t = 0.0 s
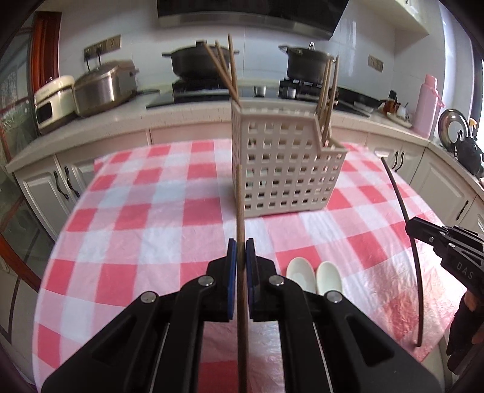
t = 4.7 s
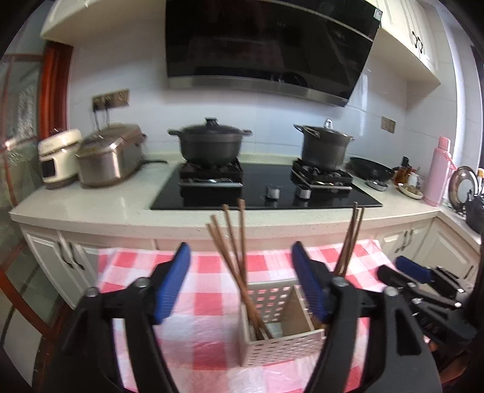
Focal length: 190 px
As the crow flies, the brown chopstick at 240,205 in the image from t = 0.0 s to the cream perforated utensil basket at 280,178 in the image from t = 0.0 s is 0.09 metres.
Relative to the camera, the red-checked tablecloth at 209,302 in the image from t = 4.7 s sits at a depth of 0.33 metres.
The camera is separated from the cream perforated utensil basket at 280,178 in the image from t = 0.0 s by 0.22 metres.
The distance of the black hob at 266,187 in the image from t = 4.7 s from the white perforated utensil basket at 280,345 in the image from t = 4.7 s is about 0.44 metres.
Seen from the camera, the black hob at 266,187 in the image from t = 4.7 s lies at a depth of 0.55 metres.
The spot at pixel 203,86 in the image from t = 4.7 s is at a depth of 0.72 metres.
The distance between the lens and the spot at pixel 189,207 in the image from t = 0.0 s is 0.28 metres.
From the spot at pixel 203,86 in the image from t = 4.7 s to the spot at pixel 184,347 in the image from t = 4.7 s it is 0.91 metres.
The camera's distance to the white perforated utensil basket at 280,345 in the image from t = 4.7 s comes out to 0.16 metres.
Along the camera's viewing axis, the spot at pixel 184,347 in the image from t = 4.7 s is 0.23 metres out.
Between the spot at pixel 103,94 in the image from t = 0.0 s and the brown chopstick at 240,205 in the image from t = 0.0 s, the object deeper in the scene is the spot at pixel 103,94 in the image from t = 0.0 s.
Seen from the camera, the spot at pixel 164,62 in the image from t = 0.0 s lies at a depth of 0.73 metres.
